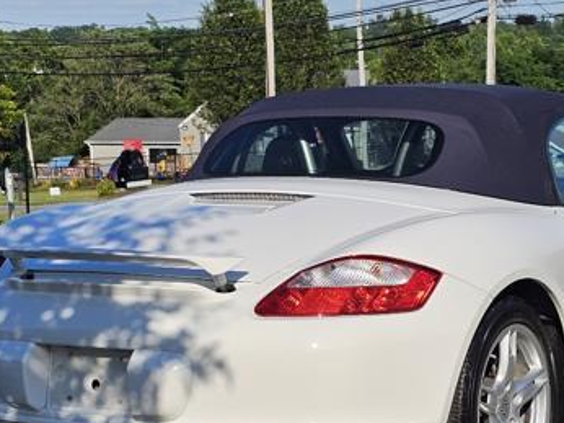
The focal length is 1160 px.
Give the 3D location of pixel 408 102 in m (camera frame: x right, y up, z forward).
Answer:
(0.53, 0.46, 4.91)

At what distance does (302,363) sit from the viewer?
3534 mm

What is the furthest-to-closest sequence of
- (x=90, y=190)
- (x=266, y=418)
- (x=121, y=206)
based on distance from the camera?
(x=90, y=190)
(x=121, y=206)
(x=266, y=418)

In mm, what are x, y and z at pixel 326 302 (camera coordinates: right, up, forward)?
(139, -283, 3601)

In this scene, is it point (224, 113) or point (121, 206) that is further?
point (224, 113)

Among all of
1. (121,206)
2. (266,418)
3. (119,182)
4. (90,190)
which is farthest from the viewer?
(90,190)

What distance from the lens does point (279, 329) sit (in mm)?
3569

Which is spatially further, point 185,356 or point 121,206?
point 121,206

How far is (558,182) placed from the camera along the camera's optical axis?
15.6 feet

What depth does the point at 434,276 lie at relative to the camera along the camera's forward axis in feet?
12.2

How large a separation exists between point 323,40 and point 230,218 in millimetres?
74820

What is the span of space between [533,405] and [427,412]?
77cm

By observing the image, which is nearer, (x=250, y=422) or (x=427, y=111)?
(x=250, y=422)

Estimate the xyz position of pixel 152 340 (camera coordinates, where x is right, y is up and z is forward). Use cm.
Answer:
(-41, -41, 367)

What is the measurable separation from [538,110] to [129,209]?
1.77 metres

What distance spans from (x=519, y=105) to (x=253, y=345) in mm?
1890

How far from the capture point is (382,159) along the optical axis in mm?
4799

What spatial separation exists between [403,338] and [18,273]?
4.54 feet

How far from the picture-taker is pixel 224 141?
5.52 metres

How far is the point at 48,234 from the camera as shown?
14.0 feet

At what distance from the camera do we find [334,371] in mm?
3538

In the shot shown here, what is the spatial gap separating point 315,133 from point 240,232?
4.15 ft

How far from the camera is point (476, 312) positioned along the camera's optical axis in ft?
12.4
